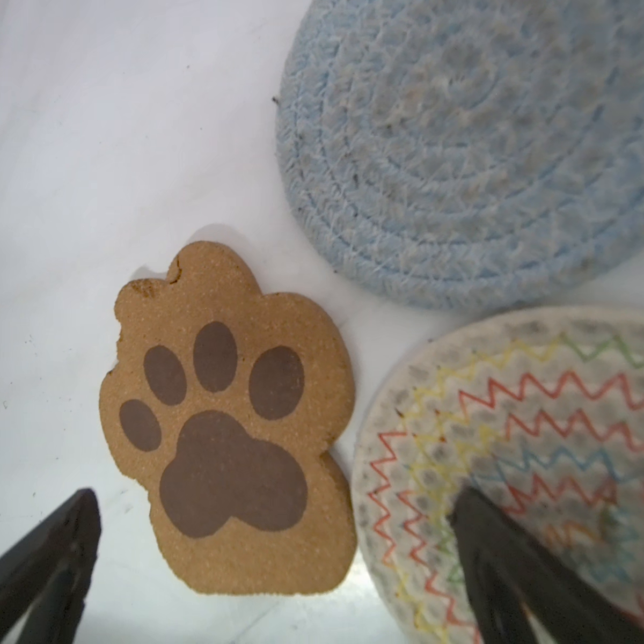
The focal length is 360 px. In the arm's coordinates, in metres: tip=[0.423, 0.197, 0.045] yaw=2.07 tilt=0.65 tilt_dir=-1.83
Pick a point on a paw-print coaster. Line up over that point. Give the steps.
Paw-print coaster: pixel (227, 430)
Spot straight below the gripper: (309, 464)
Gap right in the picture ≈ -0.032 m
Gap up in the picture ≈ 0.006 m
Picture right, in the arm's axes = (cos(yaw), sin(yaw)) = (cos(2.07), sin(2.07)) = (-0.479, 0.878)
Picture up, in the arm's axes = (-sin(yaw), cos(yaw)) = (-0.878, -0.479)
Move = gap right × picture right + gap up × picture up = -0.032 × (-0.479, 0.878) + 0.006 × (-0.878, -0.479) = (0.010, -0.031) m
Goal = tip + move = (0.423, 0.197) + (0.010, -0.031) = (0.433, 0.166) m
Distance to move = √(0.010² + (-0.031)²) = 0.033 m
Already lined up (within 0.02 m)? 0.033 ≥ 0.02, so no
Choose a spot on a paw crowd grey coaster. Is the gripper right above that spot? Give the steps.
Paw crowd grey coaster: pixel (524, 144)
Spot straight below the gripper: (309, 464)
Gap right in the picture ≈ 0.056 m
Gap up in the picture ≈ 0.087 m
Picture right, in the arm's axes = (cos(yaw), sin(yaw)) = (cos(2.07), sin(2.07)) = (-0.479, 0.878)
Picture up, in the arm's axes = (-sin(yaw), cos(yaw)) = (-0.878, -0.479)
Move = gap right × picture right + gap up × picture up = 0.056 × (-0.479, 0.878) + 0.087 × (-0.878, -0.479) = (-0.103, 0.007) m
Goal = tip + move = (0.423, 0.197) + (-0.103, 0.007) = (0.320, 0.204) m
Distance to move = √((-0.103)² + 0.007²) = 0.103 m
Lined up (within 0.02 m)? 0.103 ≥ 0.02, so no
